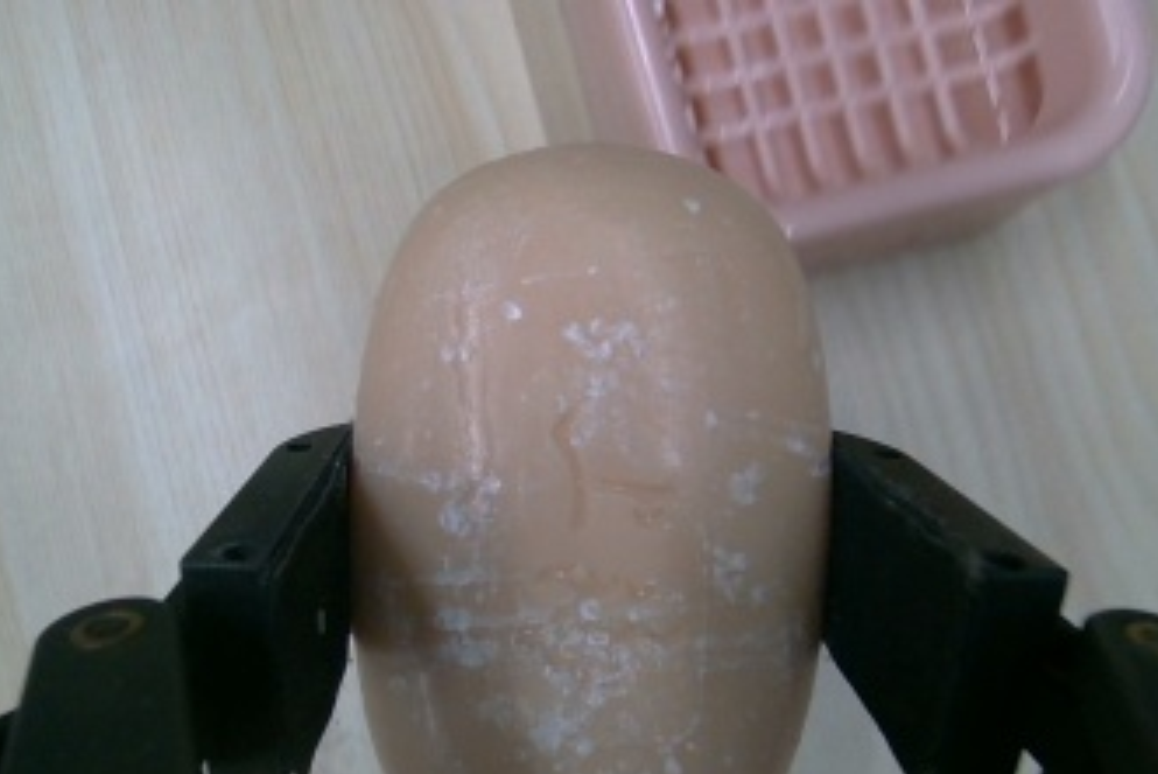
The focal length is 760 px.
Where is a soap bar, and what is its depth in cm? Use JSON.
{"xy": [592, 436], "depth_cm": 7.3}
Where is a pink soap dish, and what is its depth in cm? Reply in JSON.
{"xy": [897, 113], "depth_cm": 12.1}
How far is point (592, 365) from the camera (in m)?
0.073
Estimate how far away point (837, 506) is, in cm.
8.5
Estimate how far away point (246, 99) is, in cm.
16.2
